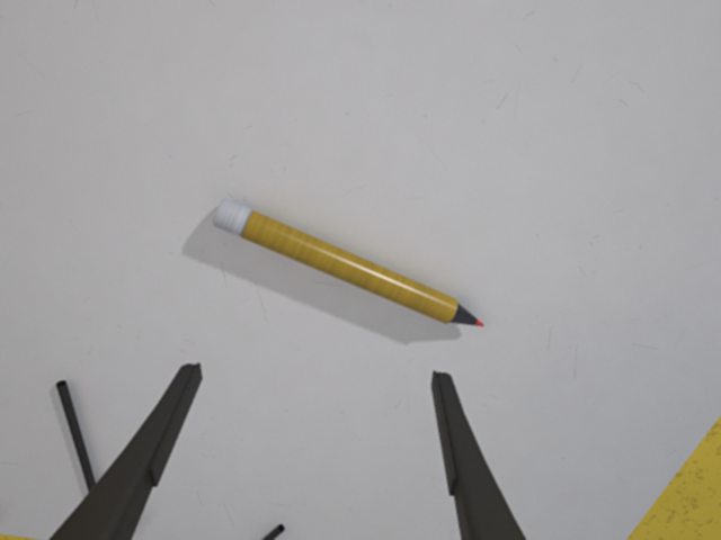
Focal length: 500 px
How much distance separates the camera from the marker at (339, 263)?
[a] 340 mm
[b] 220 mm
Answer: b
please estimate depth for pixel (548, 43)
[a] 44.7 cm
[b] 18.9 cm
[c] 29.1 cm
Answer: b
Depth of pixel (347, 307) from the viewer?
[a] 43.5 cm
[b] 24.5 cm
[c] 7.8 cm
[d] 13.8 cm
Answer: b
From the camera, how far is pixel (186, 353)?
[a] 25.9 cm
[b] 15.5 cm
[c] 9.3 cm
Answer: a
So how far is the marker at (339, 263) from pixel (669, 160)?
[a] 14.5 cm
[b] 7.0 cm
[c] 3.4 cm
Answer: a
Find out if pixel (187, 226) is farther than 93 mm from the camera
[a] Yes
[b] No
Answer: a
